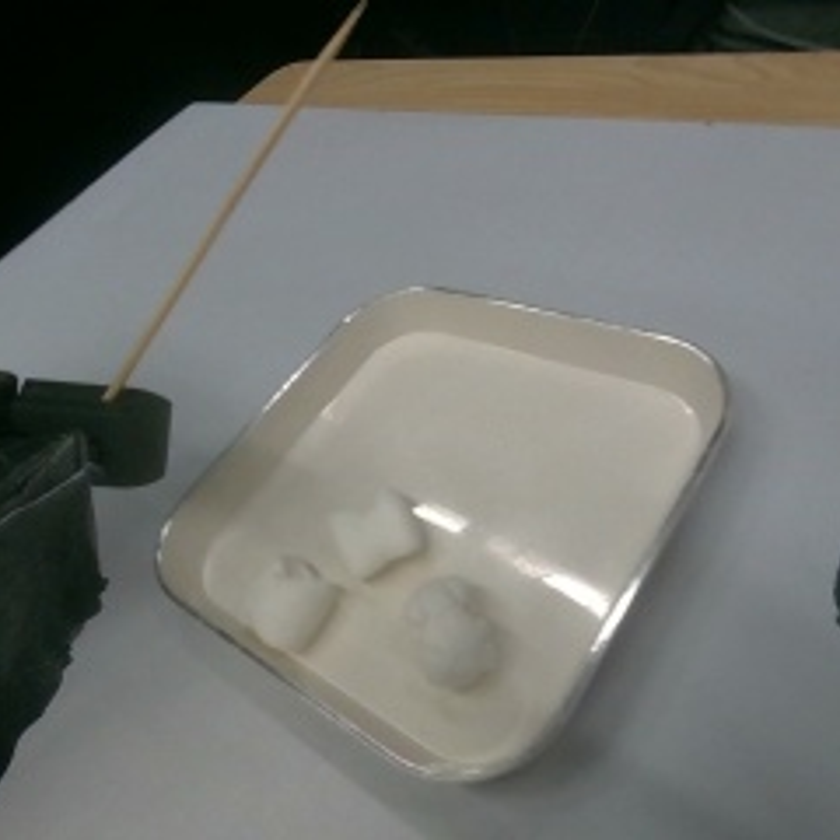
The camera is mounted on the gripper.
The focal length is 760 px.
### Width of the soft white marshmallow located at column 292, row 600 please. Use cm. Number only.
2.2

